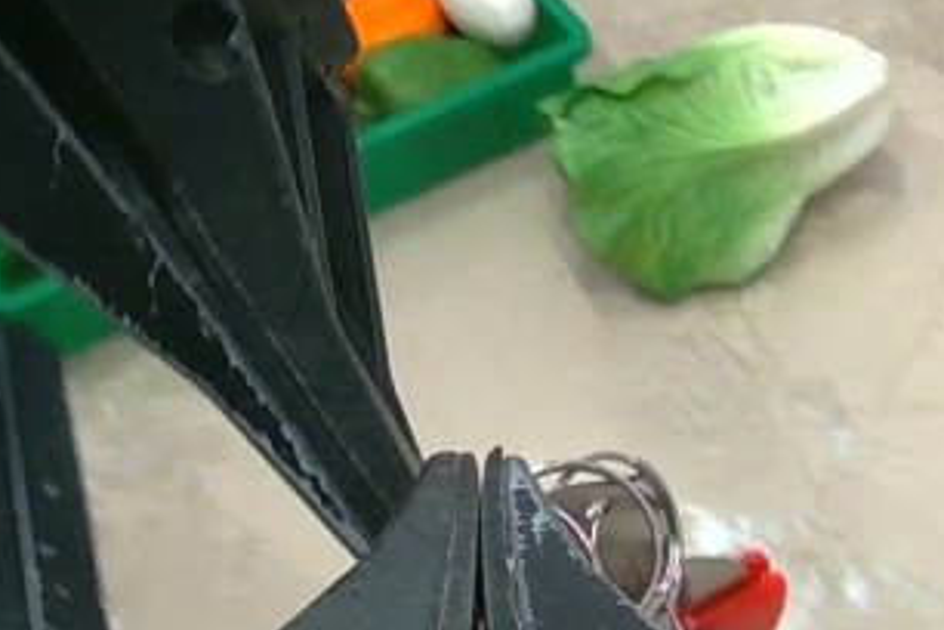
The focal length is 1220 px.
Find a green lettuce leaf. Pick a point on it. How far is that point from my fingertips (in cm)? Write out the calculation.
Where the fingertips would meet: pixel (481, 476), depth: about 14.9 cm
Green lettuce leaf: pixel (692, 155), depth: about 59.3 cm
Ahead = object depth - fingertip depth = 59.3 - 14.9 = 44.4 cm
Right of the fingertips: about 9.9 cm
Down from the fingertips: about -10.3 cm
Total distance = sqrt(ahead^2 + right^2 + down^2) = sqrt(44.4^2 + 9.9^2 + (-10.3)^2) = 46.6 cm
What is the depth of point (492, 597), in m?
0.099
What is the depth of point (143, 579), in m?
0.590
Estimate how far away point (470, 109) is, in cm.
68.7
